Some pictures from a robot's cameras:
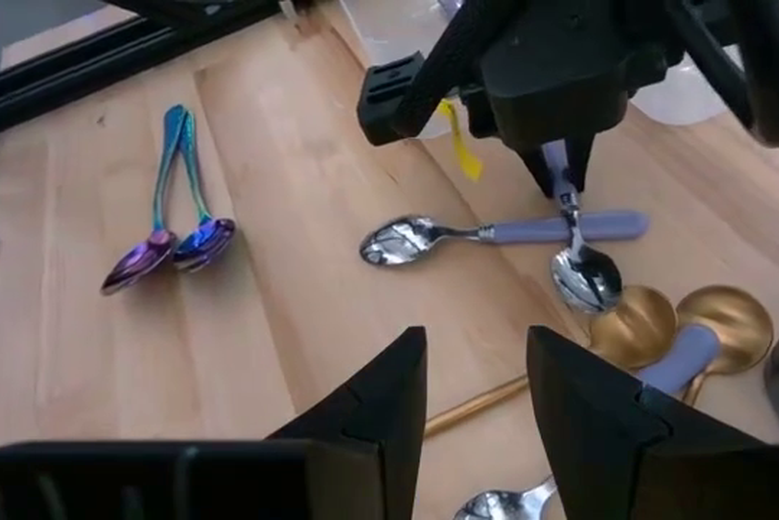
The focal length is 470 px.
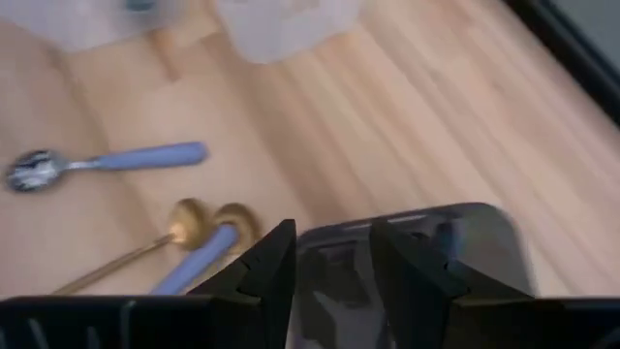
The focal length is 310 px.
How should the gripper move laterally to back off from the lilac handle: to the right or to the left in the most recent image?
right
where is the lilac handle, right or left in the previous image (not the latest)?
right
